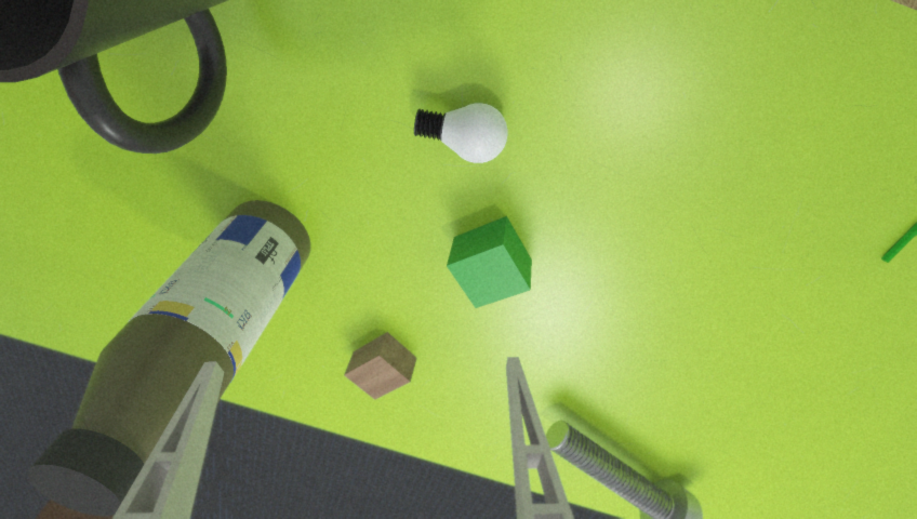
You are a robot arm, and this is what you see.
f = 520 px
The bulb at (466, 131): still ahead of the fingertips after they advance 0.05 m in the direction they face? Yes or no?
Yes.
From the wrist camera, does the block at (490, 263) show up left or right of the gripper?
Right.
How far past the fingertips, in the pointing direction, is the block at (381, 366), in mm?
85 mm.
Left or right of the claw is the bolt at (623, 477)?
Right.
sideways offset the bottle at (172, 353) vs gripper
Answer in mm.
Left: 81 mm.
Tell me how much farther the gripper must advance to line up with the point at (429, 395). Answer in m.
0.089 m.
